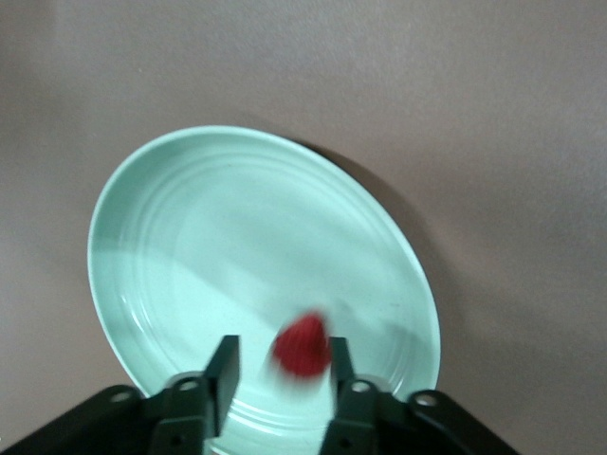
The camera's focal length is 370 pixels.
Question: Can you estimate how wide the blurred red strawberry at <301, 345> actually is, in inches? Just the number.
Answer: 1

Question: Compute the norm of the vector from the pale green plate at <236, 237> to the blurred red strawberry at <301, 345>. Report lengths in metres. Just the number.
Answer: 0.07

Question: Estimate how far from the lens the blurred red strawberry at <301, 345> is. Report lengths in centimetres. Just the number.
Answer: 18

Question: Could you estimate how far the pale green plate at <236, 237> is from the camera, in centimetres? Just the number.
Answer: 20

